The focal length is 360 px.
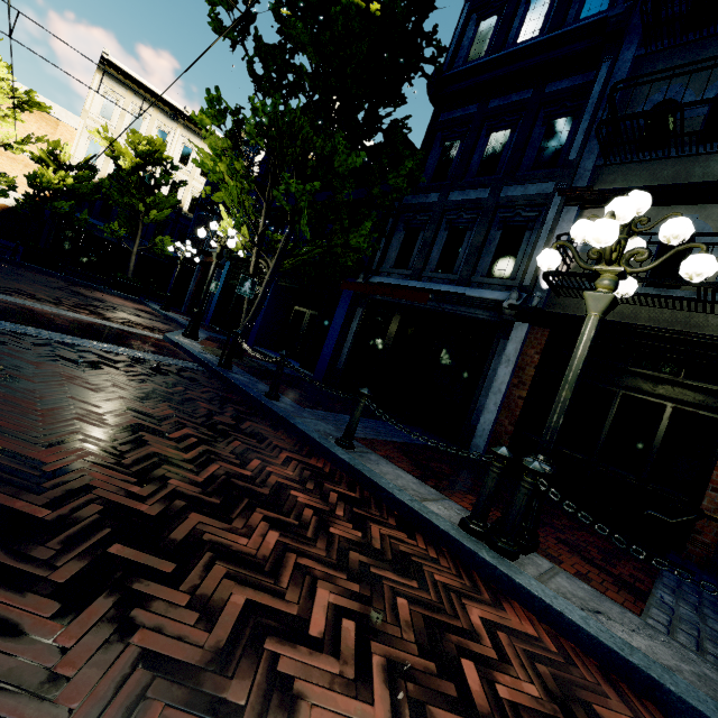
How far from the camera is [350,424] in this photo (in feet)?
15.9

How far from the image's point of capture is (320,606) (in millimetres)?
2012

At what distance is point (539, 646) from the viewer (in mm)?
2350

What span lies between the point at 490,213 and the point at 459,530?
822 cm

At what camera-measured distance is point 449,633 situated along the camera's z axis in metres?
2.17

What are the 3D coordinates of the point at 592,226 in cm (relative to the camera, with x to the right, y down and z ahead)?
(202, -115, 309)

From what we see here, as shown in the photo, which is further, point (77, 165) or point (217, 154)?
point (77, 165)

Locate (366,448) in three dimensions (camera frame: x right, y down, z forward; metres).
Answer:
(0.11, 1.30, 5.23)

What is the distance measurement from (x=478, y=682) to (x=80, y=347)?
6.68 metres

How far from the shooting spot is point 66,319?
25.0 ft

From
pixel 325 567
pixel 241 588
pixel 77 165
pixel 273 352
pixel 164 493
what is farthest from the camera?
pixel 77 165

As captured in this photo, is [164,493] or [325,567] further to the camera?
[164,493]

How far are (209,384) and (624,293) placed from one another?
619cm

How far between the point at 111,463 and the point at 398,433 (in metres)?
5.35

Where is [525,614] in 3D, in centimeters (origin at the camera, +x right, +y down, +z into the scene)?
(124, 190, 267)

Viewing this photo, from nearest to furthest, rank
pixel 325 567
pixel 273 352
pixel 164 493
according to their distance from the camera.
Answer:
pixel 325 567
pixel 164 493
pixel 273 352

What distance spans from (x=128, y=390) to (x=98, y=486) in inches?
96.1

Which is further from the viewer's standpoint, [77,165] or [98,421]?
[77,165]

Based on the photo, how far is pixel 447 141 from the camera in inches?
450

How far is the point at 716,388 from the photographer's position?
225 inches

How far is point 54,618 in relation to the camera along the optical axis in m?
1.44

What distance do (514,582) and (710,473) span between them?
4997mm

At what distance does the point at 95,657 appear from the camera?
1353mm
